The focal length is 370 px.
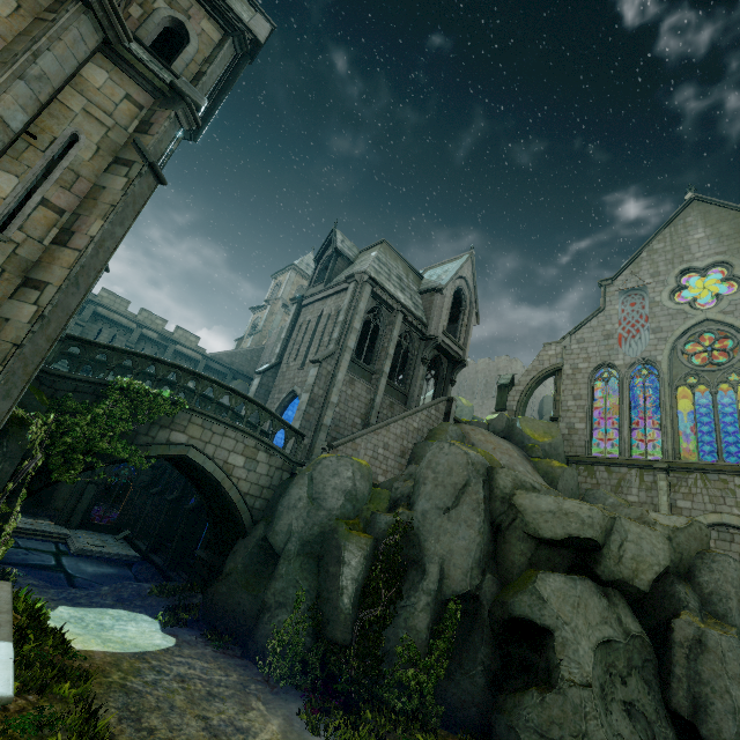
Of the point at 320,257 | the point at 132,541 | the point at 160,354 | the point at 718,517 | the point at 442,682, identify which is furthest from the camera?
the point at 160,354

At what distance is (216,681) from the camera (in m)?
9.69

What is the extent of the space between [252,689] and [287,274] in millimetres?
44036

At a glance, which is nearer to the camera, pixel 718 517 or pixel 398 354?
pixel 718 517

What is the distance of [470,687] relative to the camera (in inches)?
400

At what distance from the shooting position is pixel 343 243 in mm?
29109

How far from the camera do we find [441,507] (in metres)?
12.9

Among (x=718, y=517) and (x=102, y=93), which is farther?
(x=718, y=517)

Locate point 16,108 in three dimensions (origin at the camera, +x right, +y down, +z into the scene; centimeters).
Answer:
(-697, -516, 730)

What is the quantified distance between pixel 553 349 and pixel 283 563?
25653 mm

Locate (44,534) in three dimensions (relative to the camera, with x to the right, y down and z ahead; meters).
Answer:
(-17.69, 8.95, 20.11)

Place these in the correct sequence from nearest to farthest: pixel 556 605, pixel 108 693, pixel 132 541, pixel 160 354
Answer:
1. pixel 108 693
2. pixel 556 605
3. pixel 132 541
4. pixel 160 354

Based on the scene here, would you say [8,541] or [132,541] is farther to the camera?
[132,541]

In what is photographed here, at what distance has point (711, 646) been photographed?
374 inches

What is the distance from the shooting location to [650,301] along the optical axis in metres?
26.0

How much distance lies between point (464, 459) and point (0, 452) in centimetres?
1240

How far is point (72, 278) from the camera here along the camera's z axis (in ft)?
25.1

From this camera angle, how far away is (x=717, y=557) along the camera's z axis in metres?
11.0

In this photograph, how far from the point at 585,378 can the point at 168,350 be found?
110ft

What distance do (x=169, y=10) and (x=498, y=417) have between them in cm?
2464

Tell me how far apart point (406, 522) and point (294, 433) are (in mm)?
5894

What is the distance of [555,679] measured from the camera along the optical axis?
8.77m

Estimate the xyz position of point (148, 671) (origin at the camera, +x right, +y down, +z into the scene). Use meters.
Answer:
(-5.33, 7.25, 8.91)
